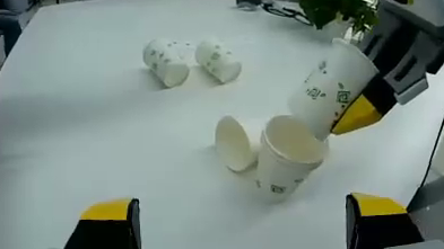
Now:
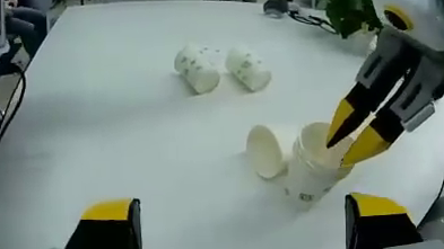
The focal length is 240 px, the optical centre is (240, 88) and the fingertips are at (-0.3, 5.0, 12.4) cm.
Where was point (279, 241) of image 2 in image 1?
[253, 237]
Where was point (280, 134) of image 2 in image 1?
[248, 125]
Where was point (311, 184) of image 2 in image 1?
[282, 175]
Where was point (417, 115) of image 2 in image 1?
[410, 88]
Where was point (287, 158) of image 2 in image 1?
[256, 149]
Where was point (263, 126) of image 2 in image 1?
[231, 117]
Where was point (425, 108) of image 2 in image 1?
[419, 82]
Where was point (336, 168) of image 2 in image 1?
[307, 156]
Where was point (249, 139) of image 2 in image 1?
[217, 131]
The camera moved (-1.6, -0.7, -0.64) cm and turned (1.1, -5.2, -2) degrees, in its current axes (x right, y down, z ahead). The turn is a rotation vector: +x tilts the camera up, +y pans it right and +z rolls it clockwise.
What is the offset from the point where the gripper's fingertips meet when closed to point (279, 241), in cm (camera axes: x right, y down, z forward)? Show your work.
In image 1: (253, 237)
Lens distortion: too large to triangulate
Depth by eye ≈ 23.8 cm
Right of the camera ≈ 4.6 cm
Down from the camera ≈ 18.1 cm
From the fingertips = (right, down, depth) − fingertips = (4.6, 18.1, 23.8) − (-0.3, 5.0, 12.4) = (4.9, 13.1, 11.4) cm
If I closed now, would that point be between the fingertips? no
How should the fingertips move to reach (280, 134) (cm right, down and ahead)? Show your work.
In image 1: (248, 125)
Lens distortion: too large to triangulate
Depth by eye ≈ 30.0 cm
Right of the camera ≈ 5.2 cm
Down from the camera ≈ 5.9 cm
From the fingertips = (right, down, depth) − fingertips = (5.2, 5.9, 30.0) − (-0.3, 5.0, 12.4) = (5.5, 0.9, 17.6) cm
If I closed now, would that point be between the fingertips? no
